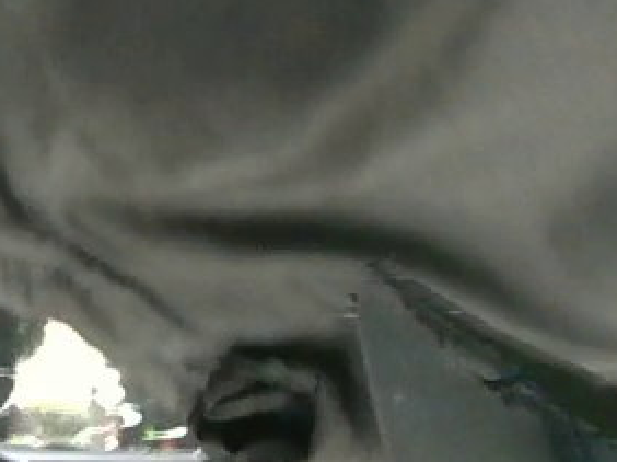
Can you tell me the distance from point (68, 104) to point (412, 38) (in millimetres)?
56

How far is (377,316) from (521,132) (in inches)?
1.74

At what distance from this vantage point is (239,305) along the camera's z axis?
0.193 m

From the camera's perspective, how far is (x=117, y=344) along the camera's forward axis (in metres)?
0.202

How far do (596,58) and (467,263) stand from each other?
0.057m

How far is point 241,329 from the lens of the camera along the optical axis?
202mm

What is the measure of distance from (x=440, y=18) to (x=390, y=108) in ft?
0.074

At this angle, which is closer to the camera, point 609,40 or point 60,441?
point 609,40

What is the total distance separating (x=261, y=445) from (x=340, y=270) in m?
0.066

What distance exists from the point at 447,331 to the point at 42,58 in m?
0.071

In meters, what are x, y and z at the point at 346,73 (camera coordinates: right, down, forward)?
(0.006, -0.026, 0.141)

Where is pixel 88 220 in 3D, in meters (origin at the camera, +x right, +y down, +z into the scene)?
(-0.044, -0.002, 0.166)

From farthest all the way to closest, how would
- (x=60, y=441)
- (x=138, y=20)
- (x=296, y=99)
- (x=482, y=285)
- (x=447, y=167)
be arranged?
(x=60, y=441), (x=482, y=285), (x=447, y=167), (x=296, y=99), (x=138, y=20)

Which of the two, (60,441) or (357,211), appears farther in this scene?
(60,441)

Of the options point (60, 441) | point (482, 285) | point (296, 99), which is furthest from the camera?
point (60, 441)

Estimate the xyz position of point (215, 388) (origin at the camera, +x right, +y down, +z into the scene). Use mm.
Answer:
(-24, 39, 216)

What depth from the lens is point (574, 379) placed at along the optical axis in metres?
0.104

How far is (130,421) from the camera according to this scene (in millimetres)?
299

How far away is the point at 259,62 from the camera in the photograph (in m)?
0.137

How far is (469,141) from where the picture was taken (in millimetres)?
161

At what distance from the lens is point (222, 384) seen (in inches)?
8.41

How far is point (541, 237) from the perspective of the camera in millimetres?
184

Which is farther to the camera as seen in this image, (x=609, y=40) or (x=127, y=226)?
(x=127, y=226)
